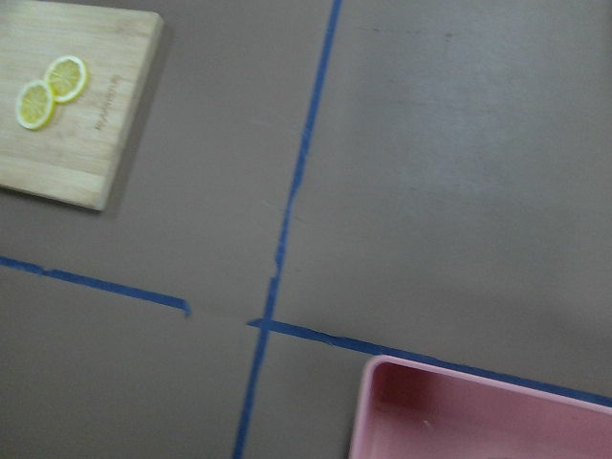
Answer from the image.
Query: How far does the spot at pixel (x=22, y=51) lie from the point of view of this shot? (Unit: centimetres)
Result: 61.8 cm
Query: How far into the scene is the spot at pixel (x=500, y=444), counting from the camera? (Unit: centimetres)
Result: 37.0 cm
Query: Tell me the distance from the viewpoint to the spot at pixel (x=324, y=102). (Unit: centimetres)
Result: 50.1 cm
